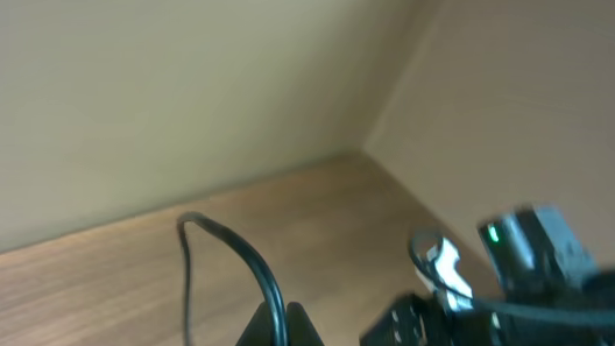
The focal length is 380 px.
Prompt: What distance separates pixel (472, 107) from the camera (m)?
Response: 0.832m

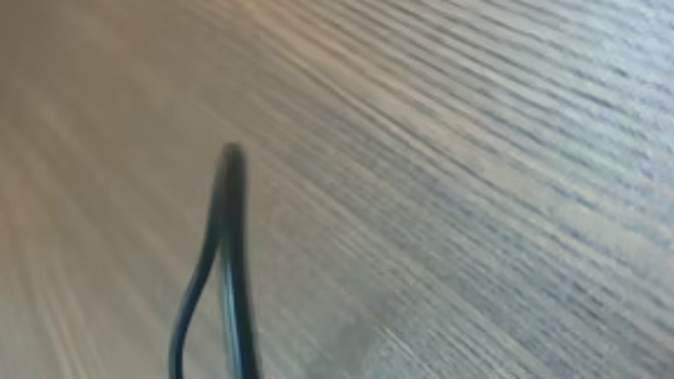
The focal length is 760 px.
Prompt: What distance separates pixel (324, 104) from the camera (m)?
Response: 0.207m

